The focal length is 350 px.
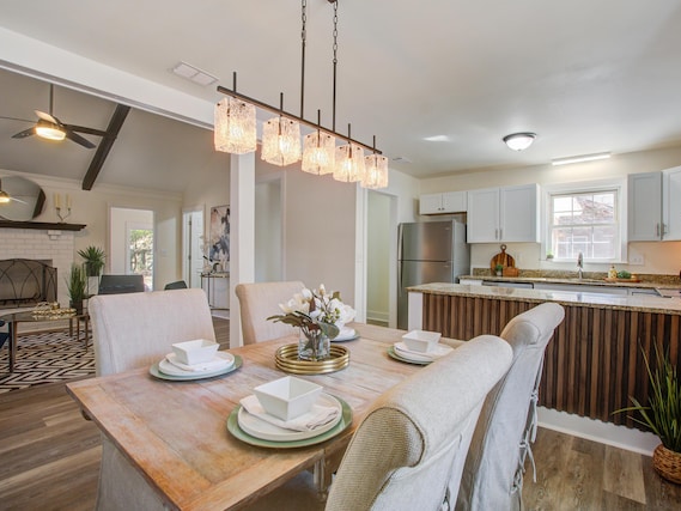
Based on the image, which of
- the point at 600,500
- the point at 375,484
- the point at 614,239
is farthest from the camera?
the point at 614,239

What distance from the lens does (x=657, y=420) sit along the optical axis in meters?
1.85

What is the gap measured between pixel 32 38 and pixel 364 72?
6.34 feet

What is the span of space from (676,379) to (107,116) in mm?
6633

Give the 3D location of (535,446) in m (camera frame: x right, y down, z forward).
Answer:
(1.20, 1.18, 2.14)

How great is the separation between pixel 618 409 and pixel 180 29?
3394 millimetres

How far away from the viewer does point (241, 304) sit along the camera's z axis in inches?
78.5

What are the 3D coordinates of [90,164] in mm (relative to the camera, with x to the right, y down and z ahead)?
(-3983, -1452, 5816)

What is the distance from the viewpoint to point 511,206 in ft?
15.0

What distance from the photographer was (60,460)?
2.04 m

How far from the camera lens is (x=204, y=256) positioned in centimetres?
700

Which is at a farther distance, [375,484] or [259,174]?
[259,174]

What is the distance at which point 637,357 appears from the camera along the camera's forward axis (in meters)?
2.07

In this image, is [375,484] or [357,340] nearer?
[375,484]

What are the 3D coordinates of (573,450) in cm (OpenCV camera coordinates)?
(141, 118, 209)

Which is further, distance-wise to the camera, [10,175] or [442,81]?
[10,175]

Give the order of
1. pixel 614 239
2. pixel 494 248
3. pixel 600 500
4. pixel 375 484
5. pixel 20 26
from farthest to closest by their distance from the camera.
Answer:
pixel 494 248 > pixel 614 239 > pixel 20 26 > pixel 600 500 > pixel 375 484

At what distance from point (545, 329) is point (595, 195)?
14.0ft

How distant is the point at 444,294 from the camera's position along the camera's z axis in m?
2.85

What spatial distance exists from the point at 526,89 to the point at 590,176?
97.3 inches

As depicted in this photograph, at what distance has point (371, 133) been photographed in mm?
3561

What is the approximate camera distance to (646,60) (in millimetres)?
2108

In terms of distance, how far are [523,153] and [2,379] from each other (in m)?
5.71
